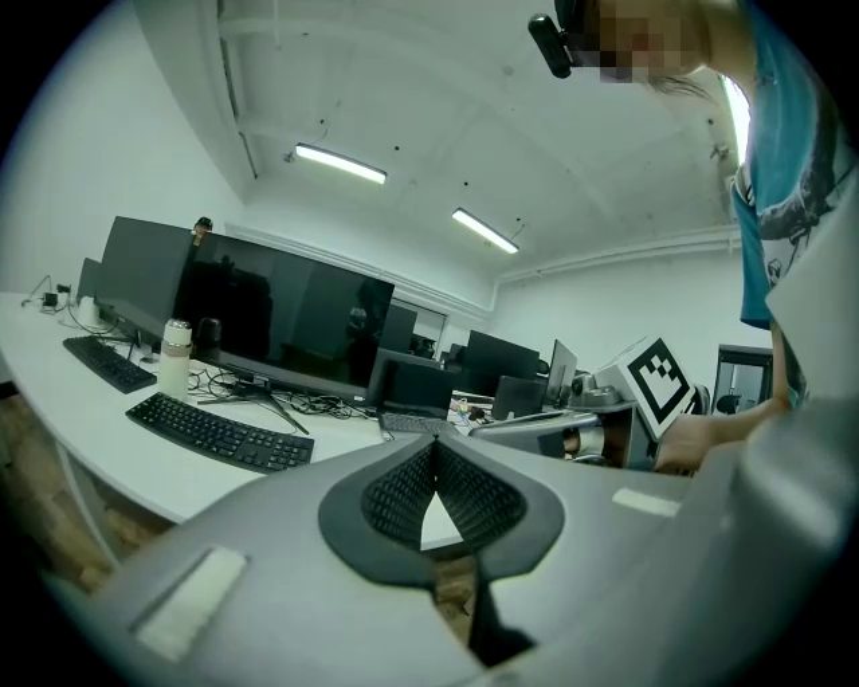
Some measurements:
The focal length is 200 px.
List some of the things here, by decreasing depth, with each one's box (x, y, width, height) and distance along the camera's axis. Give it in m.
1. black computer monitor: [458, 331, 82, 66]; 1.182 m
2. black laptop: [491, 376, 55, 45]; 1.080 m
3. black computer monitor: [380, 305, 37, 48]; 0.984 m
4. black computer monitor: [545, 339, 32, 66]; 0.898 m
5. black laptop: [378, 361, 80, 74]; 0.804 m
6. black keyboard: [380, 413, 78, 22]; 0.680 m
7. black computer monitor: [177, 235, 216, 165]; 0.477 m

